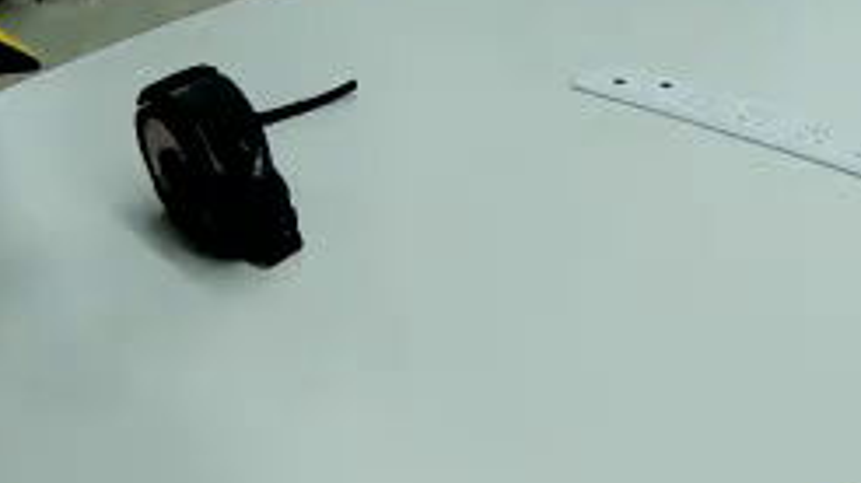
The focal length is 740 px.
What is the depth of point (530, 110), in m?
0.493
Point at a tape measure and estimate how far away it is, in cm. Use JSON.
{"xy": [215, 162], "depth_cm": 34.7}
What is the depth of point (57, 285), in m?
0.358
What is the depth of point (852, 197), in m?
0.373
